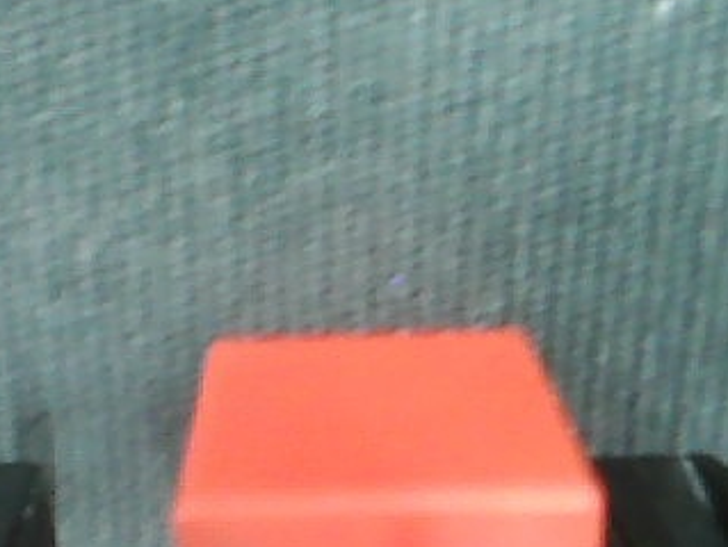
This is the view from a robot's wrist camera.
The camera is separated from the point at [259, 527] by 9.3 cm.
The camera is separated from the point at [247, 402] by 10.6 cm.
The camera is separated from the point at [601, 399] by 12.0 cm.
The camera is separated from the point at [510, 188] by 11.1 cm.
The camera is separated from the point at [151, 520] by 12.4 cm.
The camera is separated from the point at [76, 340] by 11.5 cm.
